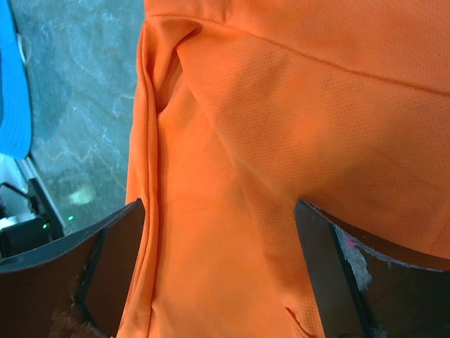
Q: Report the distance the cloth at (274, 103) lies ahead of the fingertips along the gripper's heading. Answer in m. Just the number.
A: 0.038
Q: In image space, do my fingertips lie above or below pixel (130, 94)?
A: below
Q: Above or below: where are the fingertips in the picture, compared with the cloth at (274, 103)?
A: below
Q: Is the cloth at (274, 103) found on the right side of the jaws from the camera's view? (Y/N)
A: Y
